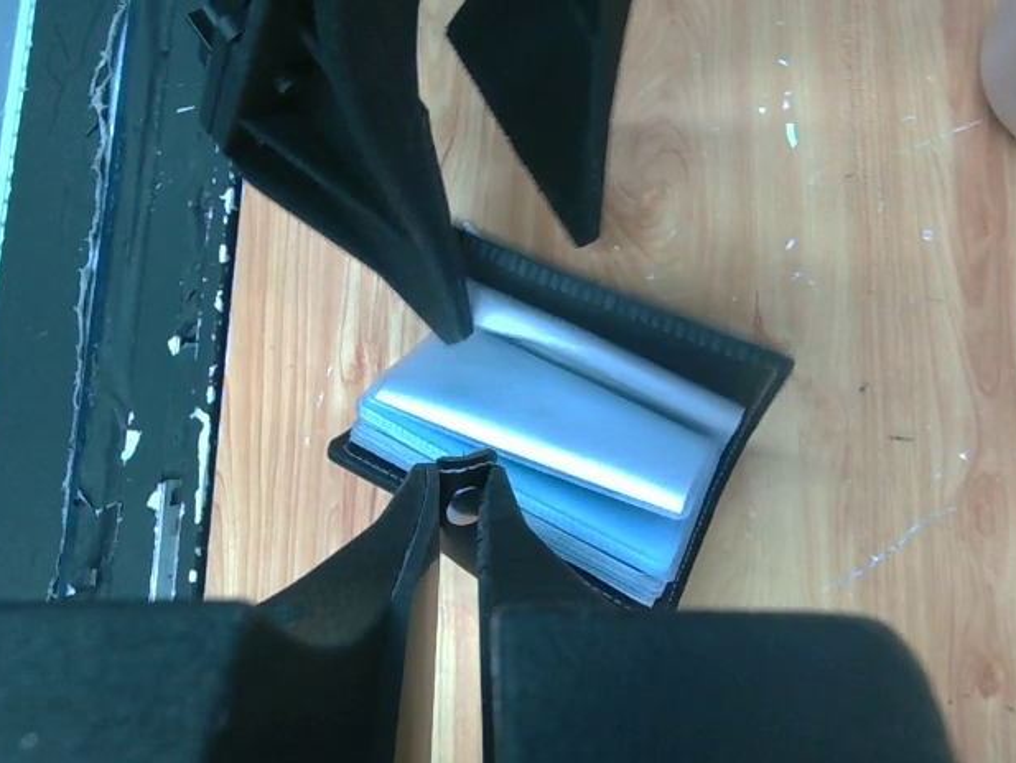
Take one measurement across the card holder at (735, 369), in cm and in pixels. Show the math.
Physical size ≈ 8.7 cm
Edges: (430, 347), (722, 489)
Size in the image = √((722 - 430)² + (489 - 347)²) = 325 px
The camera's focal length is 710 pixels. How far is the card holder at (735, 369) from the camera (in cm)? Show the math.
Distance from the camera = focal length · physical size / size in the image = 710 · 8.7 / 325 = 19.0 cm
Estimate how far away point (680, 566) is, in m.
0.173
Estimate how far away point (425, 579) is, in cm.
9.0
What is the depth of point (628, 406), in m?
0.183
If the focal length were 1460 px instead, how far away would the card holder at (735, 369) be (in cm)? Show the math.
Distance from the camera = focal length · physical size / size in the image = 1460 · 8.7 / 325 = 39.1 cm
